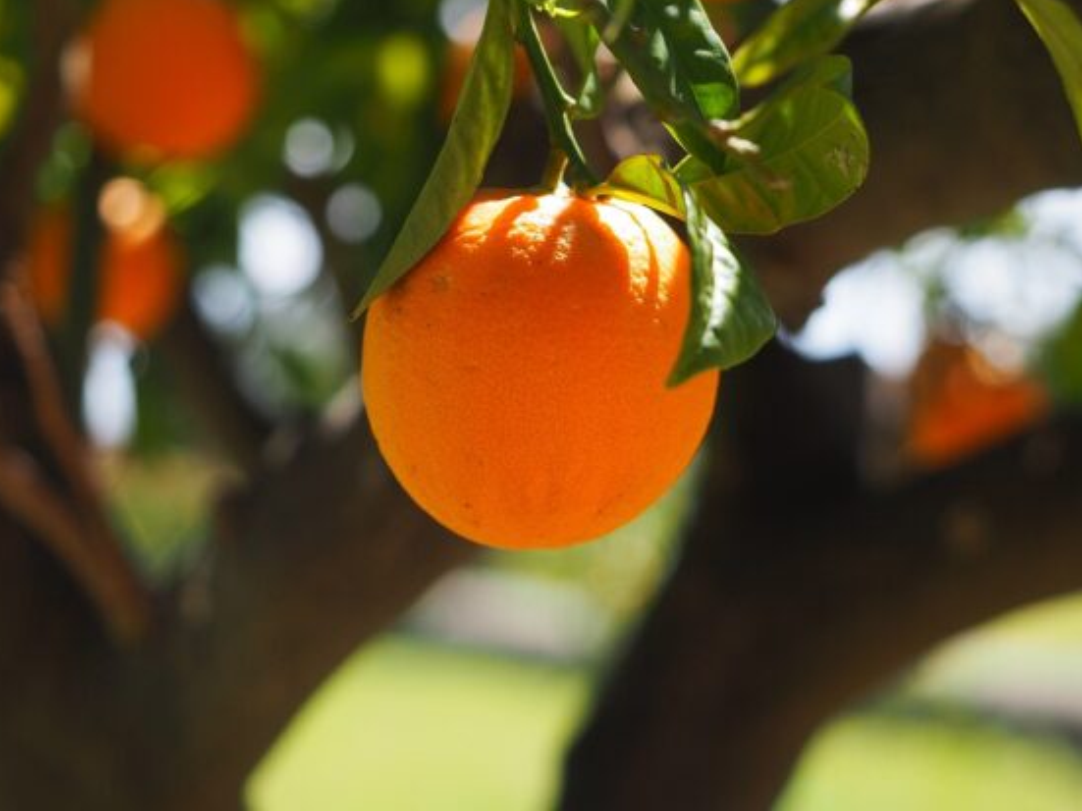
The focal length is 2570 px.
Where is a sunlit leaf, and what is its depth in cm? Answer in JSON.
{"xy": [460, 140], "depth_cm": 55.3}
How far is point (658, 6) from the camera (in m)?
0.535
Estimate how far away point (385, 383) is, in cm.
56.9
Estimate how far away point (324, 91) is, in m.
1.083
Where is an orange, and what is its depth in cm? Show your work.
Pixel: (539, 370)
Opposite edges: (464, 535), (609, 201)
Apparent span = sqrt((609 - 464)^2 + (535 - 201)^2) = 364 px
Physical span ≈ 7.9 cm
Depth = focal length * physical span / apparent span = 2570 * 7.9 / 364 = 55.8 cm
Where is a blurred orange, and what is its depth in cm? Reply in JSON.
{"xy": [163, 67], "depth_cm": 100.1}
